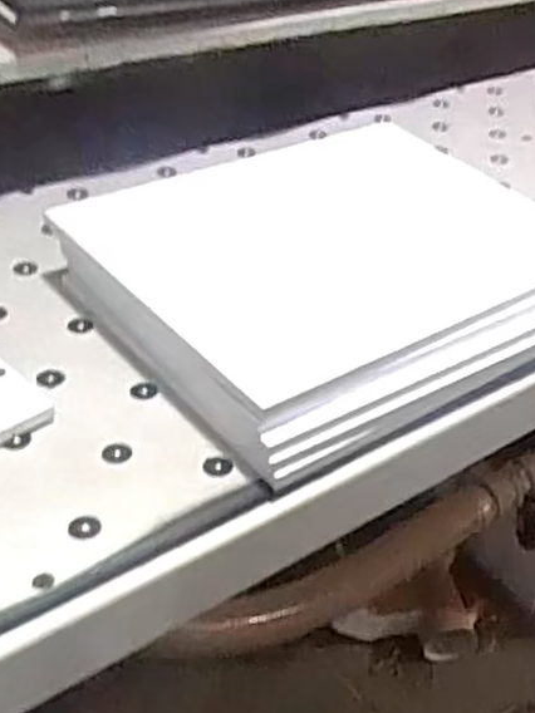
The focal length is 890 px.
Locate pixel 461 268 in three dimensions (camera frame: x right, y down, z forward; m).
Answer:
(0.204, -0.092, 0.932)

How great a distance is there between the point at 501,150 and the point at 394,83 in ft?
0.557

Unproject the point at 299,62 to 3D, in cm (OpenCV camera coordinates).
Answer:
(3.7, -31.4, 100.3)

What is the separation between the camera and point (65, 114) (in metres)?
0.906

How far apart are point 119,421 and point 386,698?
3.601 feet

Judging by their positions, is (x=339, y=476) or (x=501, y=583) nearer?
(x=339, y=476)

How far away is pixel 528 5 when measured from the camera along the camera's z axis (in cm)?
115.4

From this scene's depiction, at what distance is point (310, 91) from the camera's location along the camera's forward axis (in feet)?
3.422

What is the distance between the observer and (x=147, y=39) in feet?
2.929

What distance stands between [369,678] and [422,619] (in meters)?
0.145

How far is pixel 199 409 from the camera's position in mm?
638

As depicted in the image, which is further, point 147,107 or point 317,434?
point 147,107

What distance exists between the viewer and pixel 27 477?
598mm

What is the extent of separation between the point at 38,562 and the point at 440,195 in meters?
0.558

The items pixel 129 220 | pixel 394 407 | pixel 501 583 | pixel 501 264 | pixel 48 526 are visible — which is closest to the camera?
pixel 48 526

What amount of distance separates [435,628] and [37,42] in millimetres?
1124

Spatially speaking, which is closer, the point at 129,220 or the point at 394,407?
the point at 394,407

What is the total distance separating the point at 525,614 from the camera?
1.534m

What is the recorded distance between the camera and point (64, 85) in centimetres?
87.1

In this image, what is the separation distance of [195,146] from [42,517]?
0.571 metres

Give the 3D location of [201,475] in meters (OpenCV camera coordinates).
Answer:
(-0.045, 0.081, 0.606)

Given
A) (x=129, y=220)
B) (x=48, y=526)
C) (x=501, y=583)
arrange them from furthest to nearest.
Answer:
1. (x=501, y=583)
2. (x=129, y=220)
3. (x=48, y=526)

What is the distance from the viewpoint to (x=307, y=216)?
0.904m
